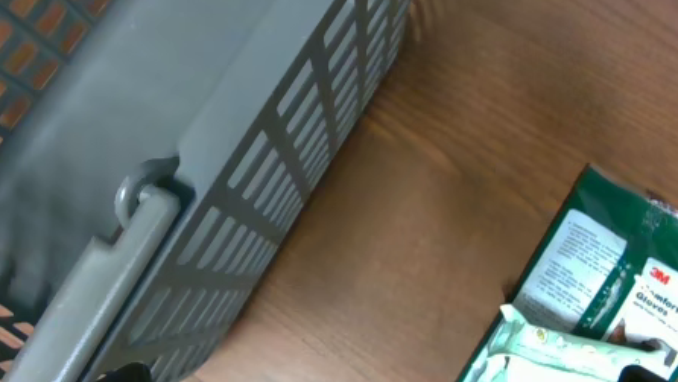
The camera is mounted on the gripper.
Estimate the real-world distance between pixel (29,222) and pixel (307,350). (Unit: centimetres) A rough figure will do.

25 centimetres

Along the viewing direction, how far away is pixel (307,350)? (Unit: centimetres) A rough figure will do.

38 centimetres

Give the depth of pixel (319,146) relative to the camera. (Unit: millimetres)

311 millimetres

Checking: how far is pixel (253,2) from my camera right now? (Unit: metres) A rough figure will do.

0.44 metres

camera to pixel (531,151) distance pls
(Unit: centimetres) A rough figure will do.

41 centimetres

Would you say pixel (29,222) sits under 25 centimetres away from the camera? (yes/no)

no

